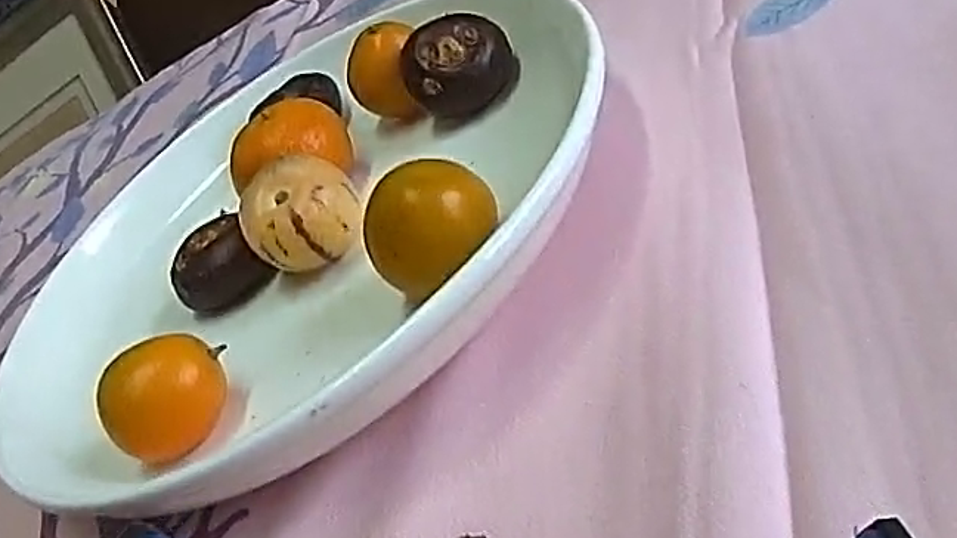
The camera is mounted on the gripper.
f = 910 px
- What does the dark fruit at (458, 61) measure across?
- 1.6in
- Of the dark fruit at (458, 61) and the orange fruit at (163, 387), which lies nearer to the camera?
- the orange fruit
